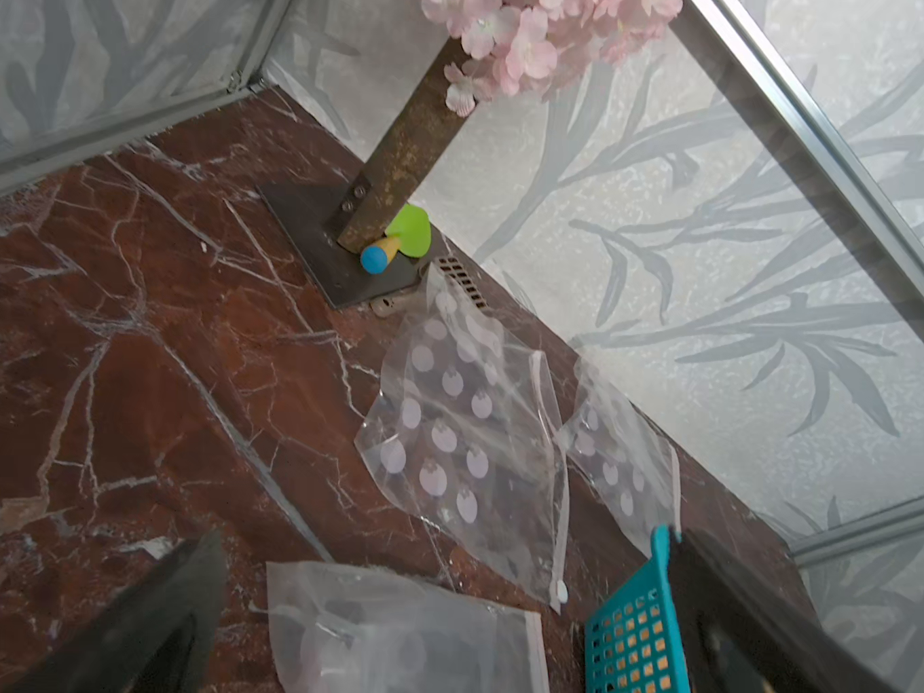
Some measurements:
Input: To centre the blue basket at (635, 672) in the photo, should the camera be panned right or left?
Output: Right
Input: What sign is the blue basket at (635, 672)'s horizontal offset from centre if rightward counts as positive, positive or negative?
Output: Positive
